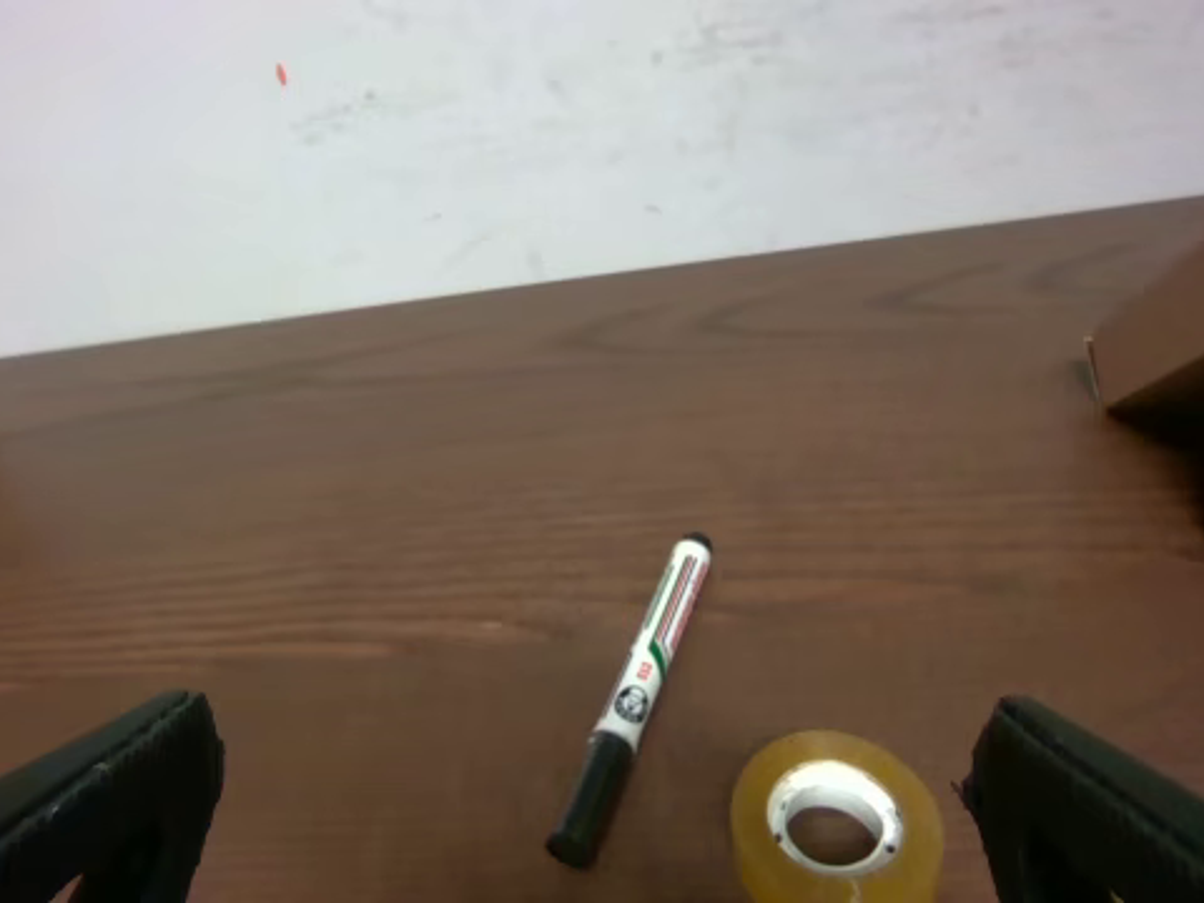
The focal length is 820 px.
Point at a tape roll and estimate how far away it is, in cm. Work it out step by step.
Pixel: (818, 768)
Edge pixels: (731, 816), (939, 816)
Size in the image = 939 - 731 = 208 px
Actual size ≈ 5.5 cm
Distance = focal length × actual size / size in the image = 820 × 5.5 / 208 = 21.7 cm
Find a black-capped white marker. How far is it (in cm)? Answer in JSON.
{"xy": [618, 731], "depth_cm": 26.0}
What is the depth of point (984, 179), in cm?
56.1
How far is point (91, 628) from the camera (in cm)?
36.1
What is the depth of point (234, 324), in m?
0.63
